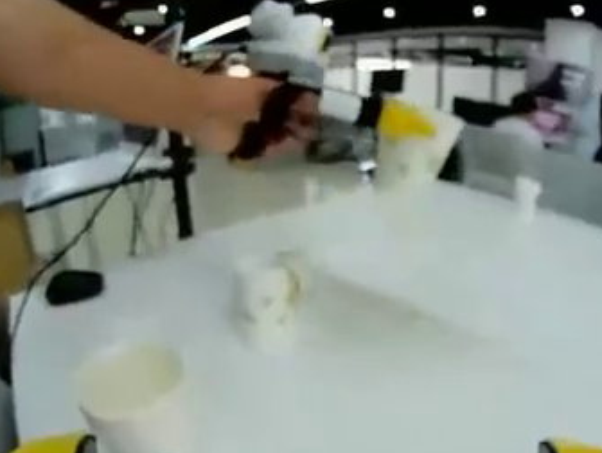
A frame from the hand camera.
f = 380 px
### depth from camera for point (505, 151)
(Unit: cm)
About 231.4 cm from the camera.

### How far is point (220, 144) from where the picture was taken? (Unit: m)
Point (220, 144) sits about 0.342 m away.

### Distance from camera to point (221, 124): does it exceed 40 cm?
no

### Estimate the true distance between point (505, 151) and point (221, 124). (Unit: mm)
Roughly 2506 mm in a straight line.

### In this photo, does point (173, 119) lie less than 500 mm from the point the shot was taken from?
yes

